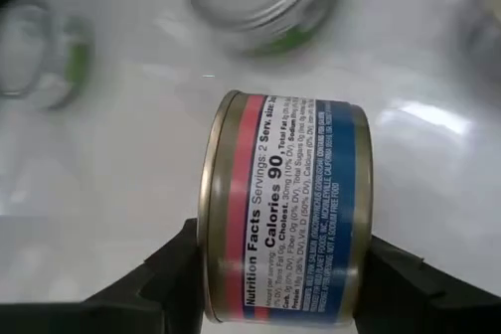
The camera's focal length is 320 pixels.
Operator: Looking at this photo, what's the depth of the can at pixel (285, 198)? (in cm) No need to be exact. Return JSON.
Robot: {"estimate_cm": 8}
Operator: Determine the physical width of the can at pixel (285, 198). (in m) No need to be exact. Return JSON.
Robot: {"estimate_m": 0.04}
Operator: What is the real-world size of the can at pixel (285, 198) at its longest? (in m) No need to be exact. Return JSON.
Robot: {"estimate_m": 0.06}
